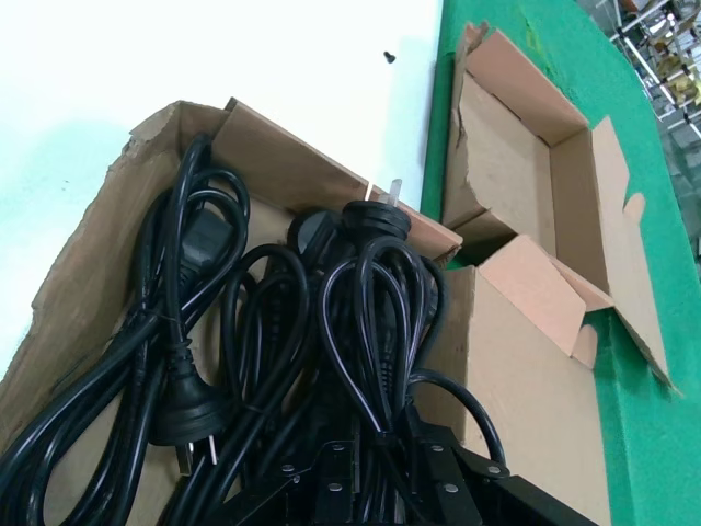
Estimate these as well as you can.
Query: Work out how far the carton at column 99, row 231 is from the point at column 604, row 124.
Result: 57.9 cm
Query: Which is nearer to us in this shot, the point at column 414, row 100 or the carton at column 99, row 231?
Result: the carton at column 99, row 231
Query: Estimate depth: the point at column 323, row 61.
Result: 36.0 cm
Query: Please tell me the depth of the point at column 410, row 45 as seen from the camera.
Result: 44.7 cm
